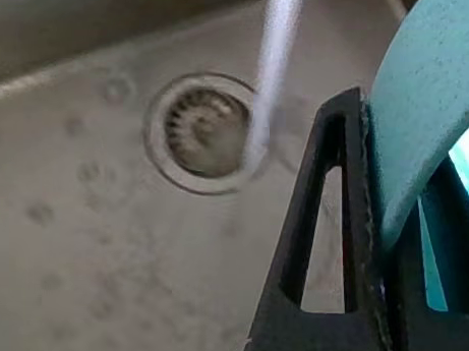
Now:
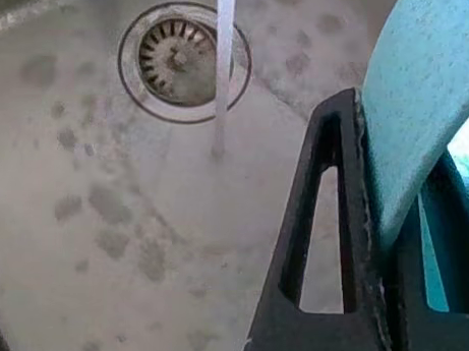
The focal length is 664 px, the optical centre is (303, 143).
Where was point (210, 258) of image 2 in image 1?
[214, 334]
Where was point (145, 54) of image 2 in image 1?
[173, 121]
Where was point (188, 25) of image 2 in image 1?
[217, 97]
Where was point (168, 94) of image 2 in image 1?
[190, 162]
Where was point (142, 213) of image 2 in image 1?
[153, 281]
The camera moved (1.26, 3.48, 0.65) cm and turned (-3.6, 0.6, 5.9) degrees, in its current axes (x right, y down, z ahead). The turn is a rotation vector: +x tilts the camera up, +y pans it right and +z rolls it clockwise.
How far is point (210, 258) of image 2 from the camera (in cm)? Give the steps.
Same point in image 1: (214, 334)
Lens distortion: small
With the camera's turn undone = (214, 334) rotated by (3.6, -0.6, -5.9) degrees = (226, 298)
Disparity in y = 298 - 258 = 40 px
Pixels from centre = 298 - 143 = 155 px
Depth = (focal length * move down - pixels from centre * move ahead) / disparity = (664 * 3.48 - 155 * 0.65) / 40 = (2310.72 - 100.75) / 40 = 2209.97 / 40 = 55.2 cm
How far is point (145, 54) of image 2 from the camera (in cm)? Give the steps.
Same point in image 1: (173, 121)
Lens distortion: small
With the camera's turn undone = (173, 121) rotated by (3.6, -0.6, -5.9) degrees = (162, 93)
Disparity in y = 93 - 54 = 39 px
Pixels from centre = 93 - 143 = -50 px
Depth = (focal length * move down - pixels from centre * move ahead) / disparity = (664 * 3.48 - (-50) * 0.65) / 39 = (2310.72 - (-32.5)) / 39 = 2343.22 / 39 = 60.1 cm
